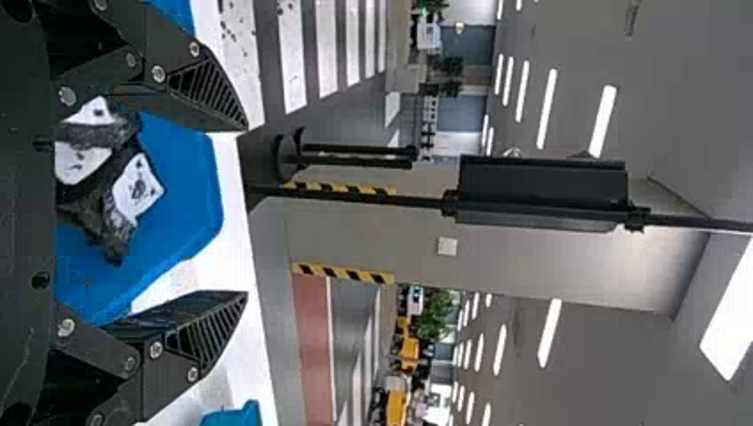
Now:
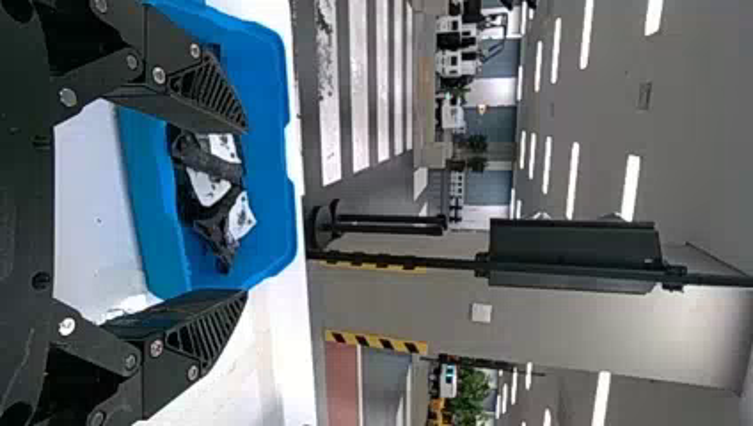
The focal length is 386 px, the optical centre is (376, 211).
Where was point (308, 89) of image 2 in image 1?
[264, 2]
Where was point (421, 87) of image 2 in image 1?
[396, 2]
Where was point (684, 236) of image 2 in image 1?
[647, 170]
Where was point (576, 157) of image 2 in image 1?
[552, 84]
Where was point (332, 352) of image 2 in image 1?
[301, 281]
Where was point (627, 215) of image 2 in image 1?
[596, 147]
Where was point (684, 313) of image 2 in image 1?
[635, 245]
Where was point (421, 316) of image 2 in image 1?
[388, 249]
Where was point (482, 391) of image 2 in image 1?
[446, 308]
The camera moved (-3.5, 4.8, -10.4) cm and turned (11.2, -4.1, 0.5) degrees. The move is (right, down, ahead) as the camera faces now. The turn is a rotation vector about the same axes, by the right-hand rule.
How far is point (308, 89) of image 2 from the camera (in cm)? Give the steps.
Match in image 1: (264, 2)
Lens distortion: small
Without the rotation = (264, 2) rotated by (-11.2, 4.1, -0.5) degrees = (300, 95)
Parallax in x = 300 − 308 = -8 px, too small to triangulate
Estimated depth ≈ 253.7 cm
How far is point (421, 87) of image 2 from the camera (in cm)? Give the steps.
Match in image 1: (396, 2)
Lens distortion: small
Without the rotation = (396, 2) rotated by (-11.2, 4.1, -0.5) degrees = (420, 90)
Parallax in y = 90 − 87 = 3 px, too small to triangulate
Estimated depth ≈ 706.7 cm
